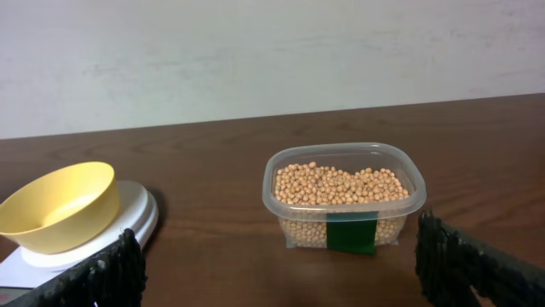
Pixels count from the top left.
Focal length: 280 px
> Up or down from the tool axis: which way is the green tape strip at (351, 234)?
To aim directly at the green tape strip at (351, 234), the end effector must shift, in its own frame, down.
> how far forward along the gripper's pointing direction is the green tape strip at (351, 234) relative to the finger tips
14.3 cm forward.
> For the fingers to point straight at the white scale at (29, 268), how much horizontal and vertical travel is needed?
It needs 25.9 cm to the left and 16.4 cm down.
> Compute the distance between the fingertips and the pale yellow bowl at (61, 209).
That's about 35.6 cm.
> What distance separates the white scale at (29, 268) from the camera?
It's 29.4 cm away.
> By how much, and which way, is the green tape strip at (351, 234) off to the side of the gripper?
Close to 7.9 cm to the right.
